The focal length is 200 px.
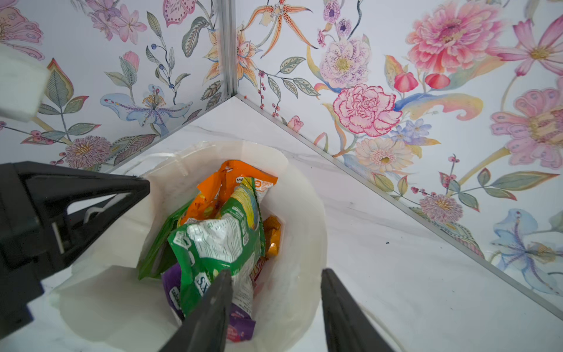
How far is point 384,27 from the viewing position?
14.92 inches

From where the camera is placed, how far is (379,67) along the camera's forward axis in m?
0.422

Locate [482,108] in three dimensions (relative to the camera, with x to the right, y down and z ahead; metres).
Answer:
(0.369, -0.117, 0.372)

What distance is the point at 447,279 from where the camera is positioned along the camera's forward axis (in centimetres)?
46.9

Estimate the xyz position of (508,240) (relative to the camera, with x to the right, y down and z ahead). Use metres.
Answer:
(0.534, 0.141, 0.489)

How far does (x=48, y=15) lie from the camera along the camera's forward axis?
29.6 cm

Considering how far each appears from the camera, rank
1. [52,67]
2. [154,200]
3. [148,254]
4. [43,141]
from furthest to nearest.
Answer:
1. [43,141]
2. [52,67]
3. [148,254]
4. [154,200]

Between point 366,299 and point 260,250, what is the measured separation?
26.6 cm

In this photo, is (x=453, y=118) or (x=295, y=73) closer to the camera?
(x=453, y=118)

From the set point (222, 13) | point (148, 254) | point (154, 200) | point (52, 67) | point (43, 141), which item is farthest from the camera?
point (222, 13)

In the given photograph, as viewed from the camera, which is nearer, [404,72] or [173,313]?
[173,313]

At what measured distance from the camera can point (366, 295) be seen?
1.386 feet

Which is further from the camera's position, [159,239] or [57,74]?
[57,74]

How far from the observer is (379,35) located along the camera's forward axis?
390 mm

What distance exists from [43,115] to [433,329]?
2.793ft

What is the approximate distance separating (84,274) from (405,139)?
0.579 meters

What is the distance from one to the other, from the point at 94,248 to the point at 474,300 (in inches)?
26.47

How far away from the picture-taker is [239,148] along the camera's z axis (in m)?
0.231

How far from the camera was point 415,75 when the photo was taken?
1.303ft

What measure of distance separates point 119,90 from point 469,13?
68.3cm

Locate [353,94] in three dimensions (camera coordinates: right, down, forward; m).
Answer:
(0.175, -0.188, 0.485)

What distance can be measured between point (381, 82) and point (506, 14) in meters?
0.184

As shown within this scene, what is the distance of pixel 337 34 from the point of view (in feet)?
1.408
